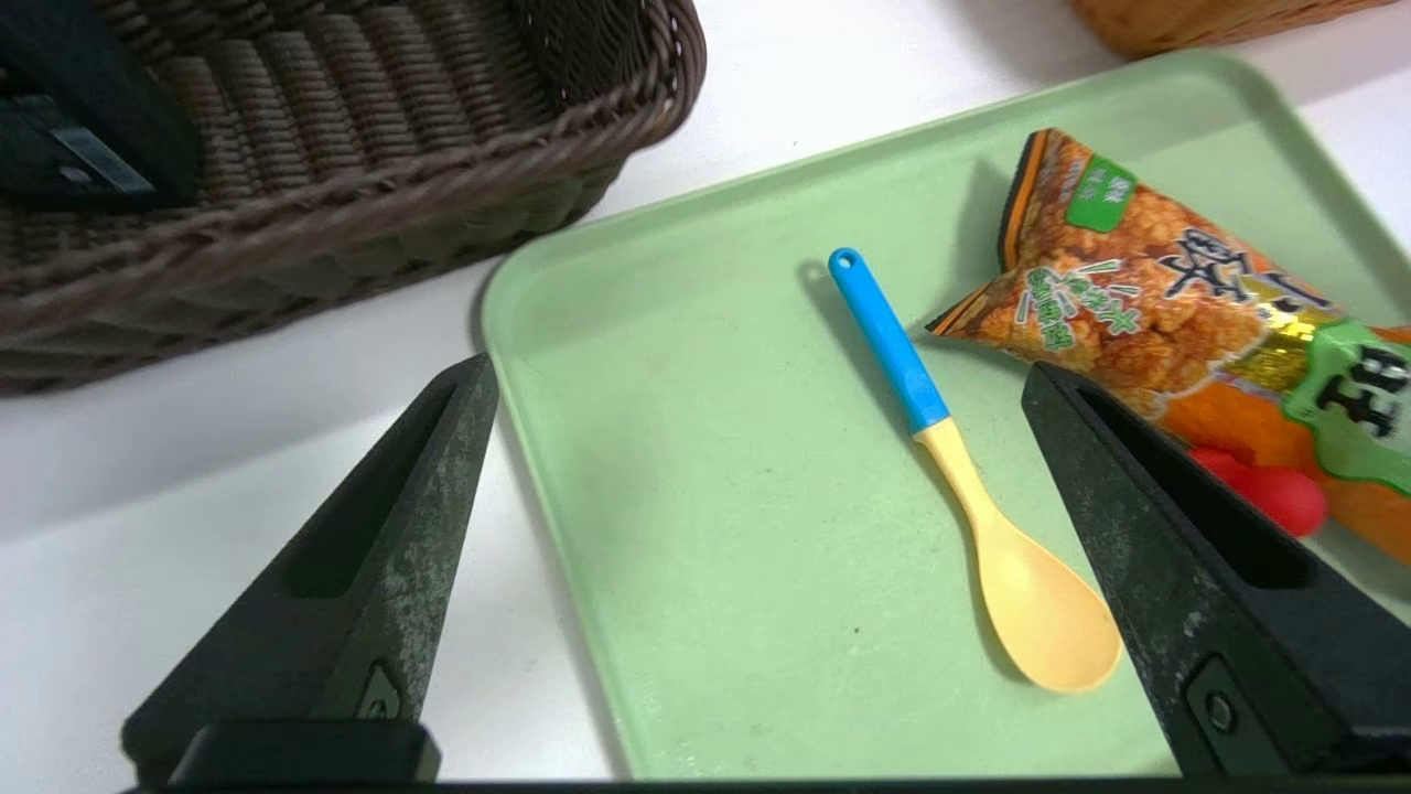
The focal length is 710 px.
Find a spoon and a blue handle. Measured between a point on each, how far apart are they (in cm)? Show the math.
Spoon: pixel (1055, 626), depth ≈ 25.0 cm
Blue handle: pixel (894, 351), depth ≈ 26.8 cm
Offset across the image ≈ 11.2 cm
Depth offset = 26.8 - 25.0 = 1.8 cm
Straight-line distance = √(offset across the image² + depth offset²) = √(11.2² + 1.8²) = 11.3 cm
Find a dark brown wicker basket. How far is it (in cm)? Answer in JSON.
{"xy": [423, 125], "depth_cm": 29.8}
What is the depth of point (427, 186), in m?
0.186
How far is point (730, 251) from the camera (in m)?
0.297
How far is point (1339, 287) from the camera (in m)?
0.311
